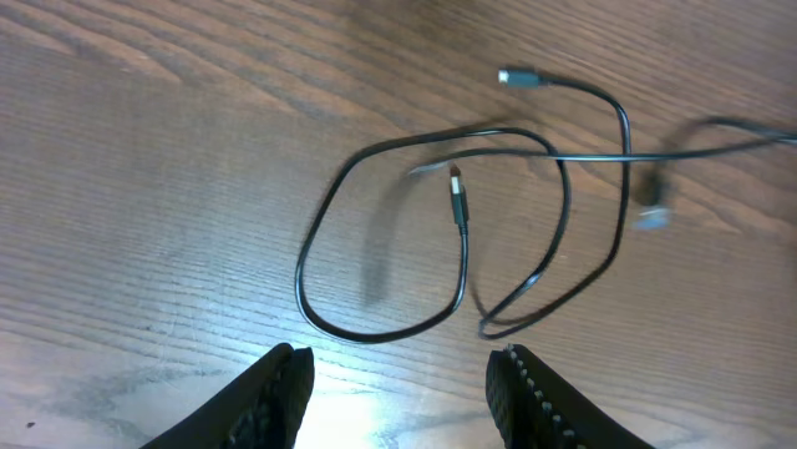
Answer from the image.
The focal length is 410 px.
Input: How far would my fingertips travel in a straight line to get to the metal-tipped plug located at (x=457, y=187)?
Output: roughly 20.9 cm
